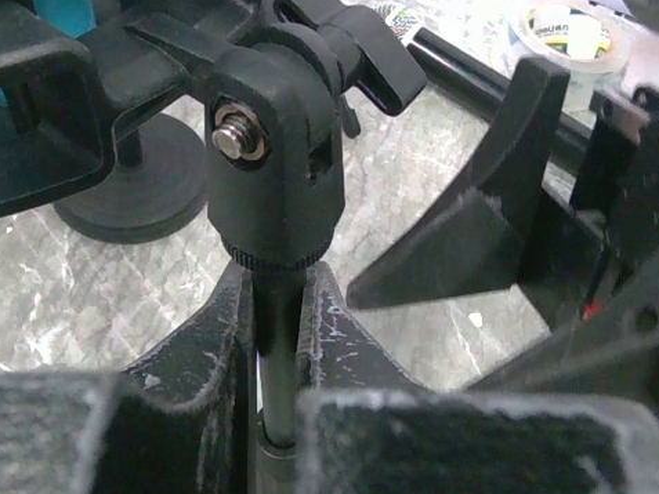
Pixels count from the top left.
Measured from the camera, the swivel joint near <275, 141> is 3.9 in away.
